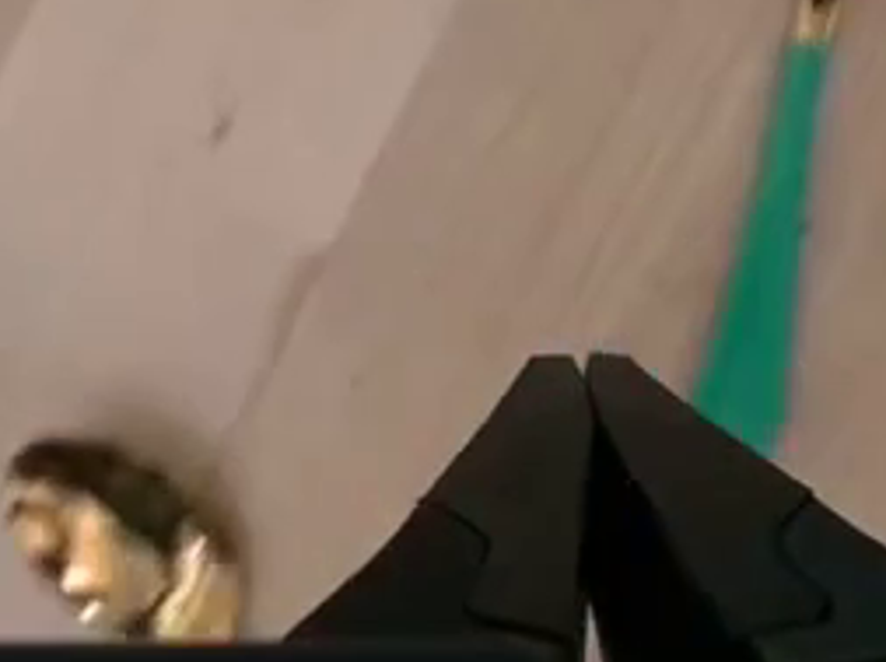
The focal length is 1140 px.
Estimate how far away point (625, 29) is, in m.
0.274
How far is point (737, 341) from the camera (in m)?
0.272
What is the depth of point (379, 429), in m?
0.278
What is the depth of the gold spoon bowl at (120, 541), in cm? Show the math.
Physical size ≈ 4.9 cm
Edges: (15, 541), (232, 541)
Apparent size = 232 − 15 = 217 px
Depth = focal length × physical size / apparent size = 1140 × 4.9 / 217 = 25.7 cm
